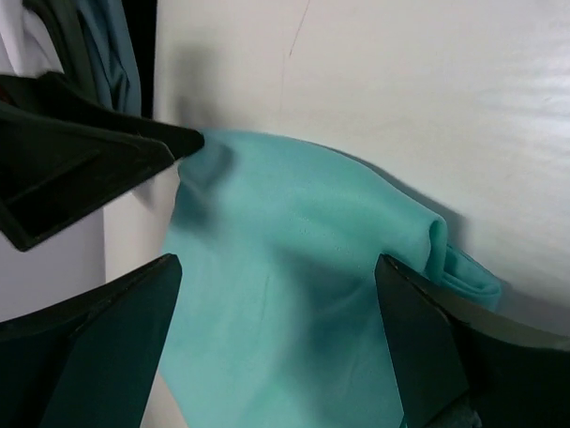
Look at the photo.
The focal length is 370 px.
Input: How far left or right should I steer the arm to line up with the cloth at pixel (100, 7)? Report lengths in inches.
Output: left 6.9
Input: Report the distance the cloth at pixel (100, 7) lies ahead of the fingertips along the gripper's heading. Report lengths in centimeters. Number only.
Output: 28.5
